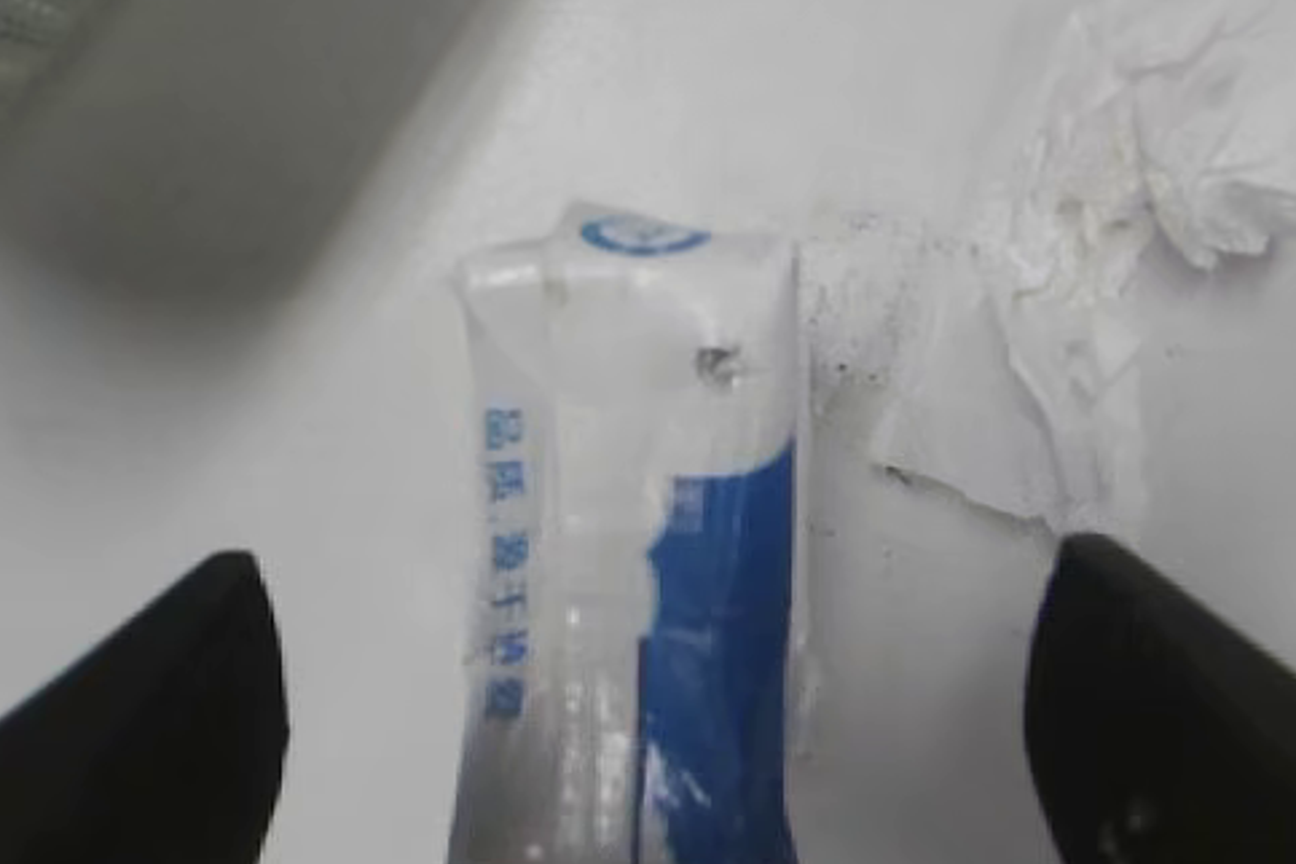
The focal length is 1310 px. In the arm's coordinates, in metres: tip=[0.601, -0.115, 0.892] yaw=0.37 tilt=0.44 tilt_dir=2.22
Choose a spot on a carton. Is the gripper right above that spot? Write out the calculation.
Carton: at (629, 645)
Where the gripper would land: (668, 640)
Gap right in the image ~ -0.005 m
Gap up in the image ~ -0.001 m
Image right, in the arm's axes = (cos(yaw), sin(yaw)) = (cos(0.37), sin(0.37)) = (0.932, 0.362)
Image up, in the arm's axes = (-sin(yaw), cos(yaw)) = (-0.362, 0.932)
Move = gap right * image right + gap up * image up = -0.005 * (0.932, 0.362) + (-0.001) * (-0.362, 0.932) = (-0.004, -0.003) m
New position = tip + move = (0.601, -0.115) + (-0.004, -0.003) = (0.597, -0.118) m
Distance to move = sqrt((-0.004)**2 + (-0.003)**2) = 0.005 m
Lined up (within 0.02 m)? 0.005 < 0.02, so yes
